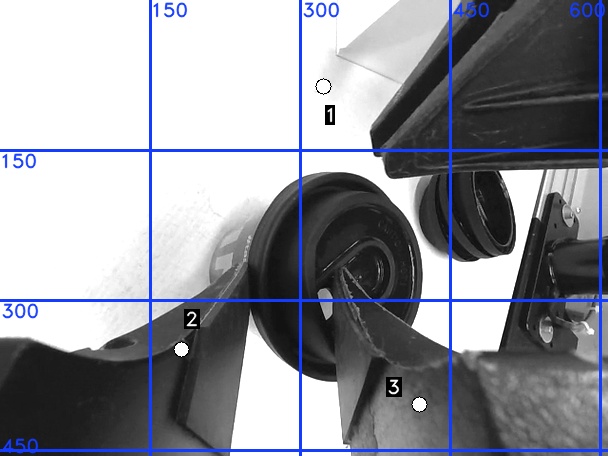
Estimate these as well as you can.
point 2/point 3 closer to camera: Point 3.
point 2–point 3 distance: 5 centimetres.
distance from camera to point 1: 29 centimetres.
